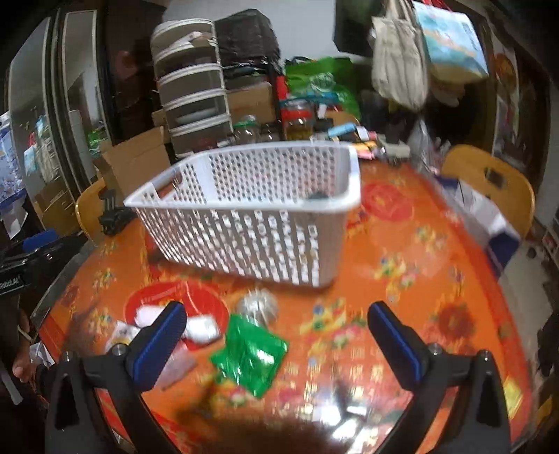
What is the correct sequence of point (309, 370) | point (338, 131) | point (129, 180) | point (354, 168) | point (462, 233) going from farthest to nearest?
point (338, 131) → point (129, 180) → point (462, 233) → point (354, 168) → point (309, 370)

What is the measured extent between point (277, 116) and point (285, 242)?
1043 mm

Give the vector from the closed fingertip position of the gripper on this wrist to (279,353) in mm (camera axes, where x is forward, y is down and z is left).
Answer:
(43, 64, -1)

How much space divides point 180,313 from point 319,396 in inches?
5.81

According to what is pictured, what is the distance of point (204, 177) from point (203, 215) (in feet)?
0.78

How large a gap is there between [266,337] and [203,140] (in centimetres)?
62.3

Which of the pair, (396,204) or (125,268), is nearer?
(125,268)

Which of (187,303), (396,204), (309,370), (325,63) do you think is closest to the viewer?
(309,370)

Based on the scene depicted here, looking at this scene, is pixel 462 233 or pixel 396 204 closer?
pixel 462 233

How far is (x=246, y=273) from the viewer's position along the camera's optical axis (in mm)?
262

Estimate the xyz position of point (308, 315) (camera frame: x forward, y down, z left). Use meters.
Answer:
(0.226, 0.084, -0.035)

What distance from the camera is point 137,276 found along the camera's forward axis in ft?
1.02

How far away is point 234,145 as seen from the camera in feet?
2.04

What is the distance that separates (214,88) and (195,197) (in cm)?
45.9

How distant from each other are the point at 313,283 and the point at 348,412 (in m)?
0.15

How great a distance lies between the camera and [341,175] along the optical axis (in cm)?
32.3

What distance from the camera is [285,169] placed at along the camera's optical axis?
362 millimetres

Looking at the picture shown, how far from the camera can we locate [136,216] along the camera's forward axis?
0.49m

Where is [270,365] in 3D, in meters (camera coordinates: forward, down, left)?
(0.166, 0.110, 0.005)

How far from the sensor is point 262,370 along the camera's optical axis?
16.3 cm

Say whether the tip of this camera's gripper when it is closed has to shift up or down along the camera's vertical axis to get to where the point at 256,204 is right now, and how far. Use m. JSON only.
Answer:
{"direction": "up", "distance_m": 0.066}

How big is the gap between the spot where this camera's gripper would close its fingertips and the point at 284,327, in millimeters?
107

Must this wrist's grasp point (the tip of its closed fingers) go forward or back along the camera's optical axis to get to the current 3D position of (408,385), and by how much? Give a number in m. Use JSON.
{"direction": "back", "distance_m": 0.074}

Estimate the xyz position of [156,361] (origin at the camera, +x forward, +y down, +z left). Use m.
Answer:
(0.067, 0.050, 0.049)

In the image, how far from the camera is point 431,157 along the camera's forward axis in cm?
65.5

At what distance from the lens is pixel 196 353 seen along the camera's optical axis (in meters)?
0.20

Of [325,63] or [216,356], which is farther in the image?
[325,63]
